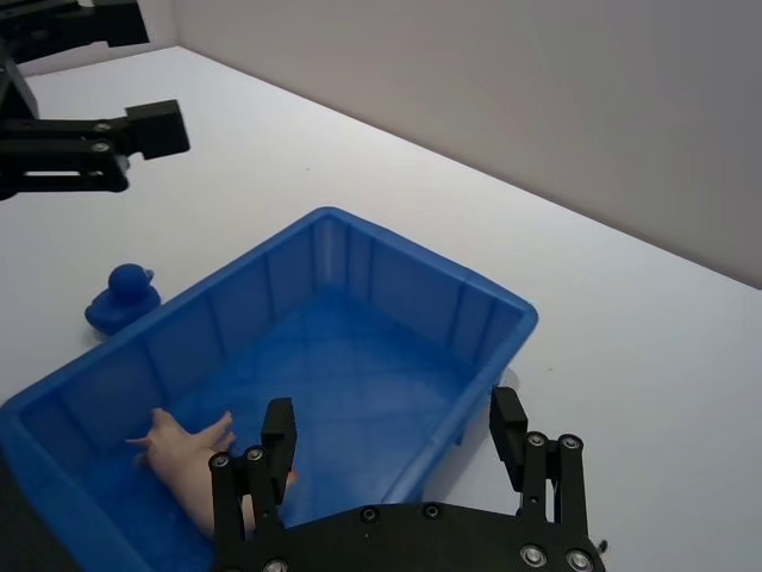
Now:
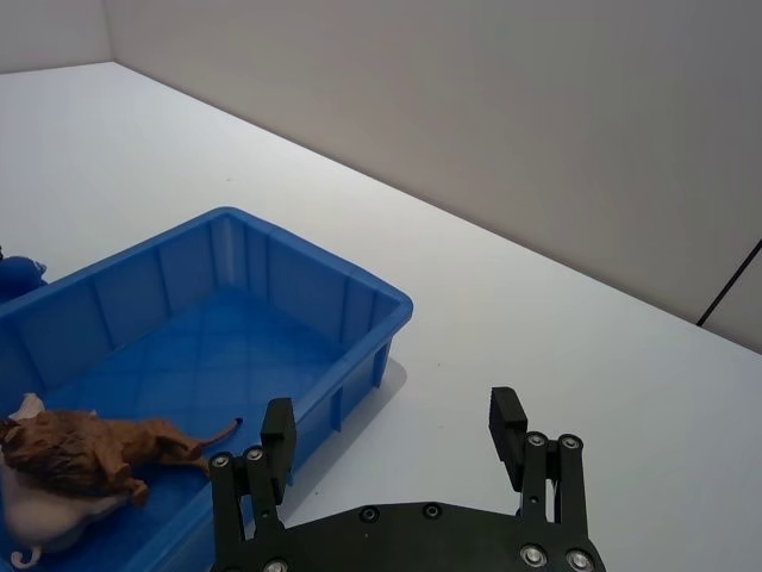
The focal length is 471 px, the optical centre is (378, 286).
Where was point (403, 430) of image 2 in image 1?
hidden
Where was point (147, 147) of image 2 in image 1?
[226, 137]
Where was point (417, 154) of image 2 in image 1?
[506, 136]
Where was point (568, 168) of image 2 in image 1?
[686, 150]
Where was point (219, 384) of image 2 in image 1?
[331, 393]
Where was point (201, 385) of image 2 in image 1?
[314, 394]
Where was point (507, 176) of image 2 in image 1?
[611, 159]
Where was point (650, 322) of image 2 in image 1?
out of view
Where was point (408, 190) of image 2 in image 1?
[495, 174]
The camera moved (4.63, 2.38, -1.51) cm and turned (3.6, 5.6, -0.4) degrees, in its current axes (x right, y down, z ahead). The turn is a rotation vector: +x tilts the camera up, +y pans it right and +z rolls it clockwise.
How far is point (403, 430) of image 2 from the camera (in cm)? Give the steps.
In image 1: hidden, so can't triangulate
Estimated depth ≈ 31.4 cm
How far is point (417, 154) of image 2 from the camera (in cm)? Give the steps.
In image 1: (506, 136)
Lens distortion: small
Corrected for the turn = (506, 136) rotated by (-3.6, -5.6, 0.4) degrees = (457, 172)
Disparity in x = 457 - 417 = 40 px
Pixels from centre = 457 - 378 = 79 px
Depth = (focal length · move right - pixels from centre · move ahead) / disparity = (471 · 4.63 - 79 · (-1.51)) / 40 = (2180.73 - (-119.29)) / 40 = 2300.02 / 40 = 57.5 cm
